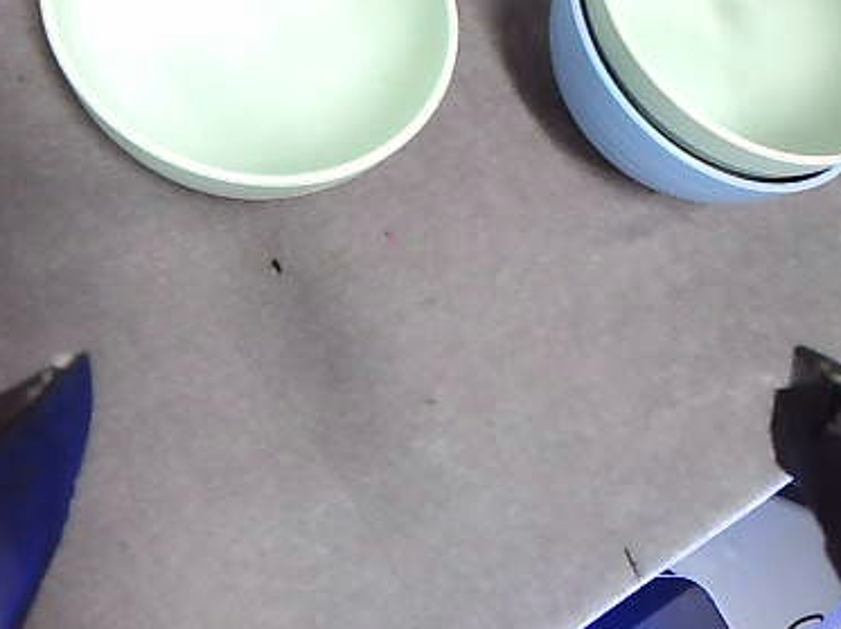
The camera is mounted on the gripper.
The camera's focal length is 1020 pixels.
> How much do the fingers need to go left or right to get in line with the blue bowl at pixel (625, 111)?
For the blue bowl at pixel (625, 111): 6.6 centimeters right.
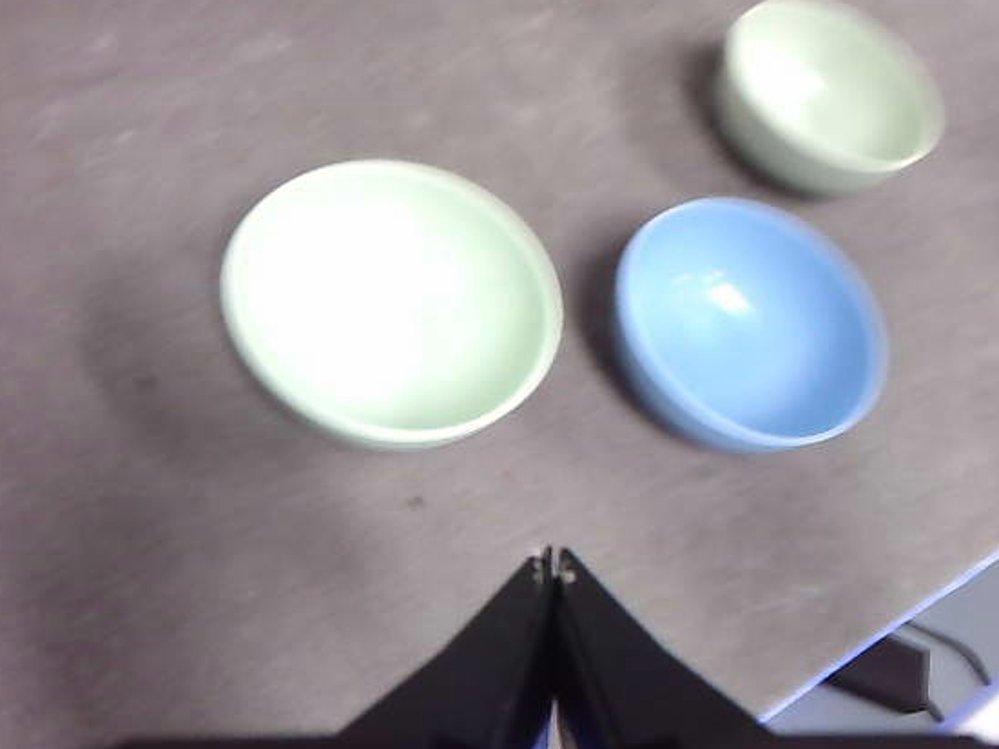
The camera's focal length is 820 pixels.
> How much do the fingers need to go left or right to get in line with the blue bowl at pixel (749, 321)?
For the blue bowl at pixel (749, 321): 10.8 centimeters right.
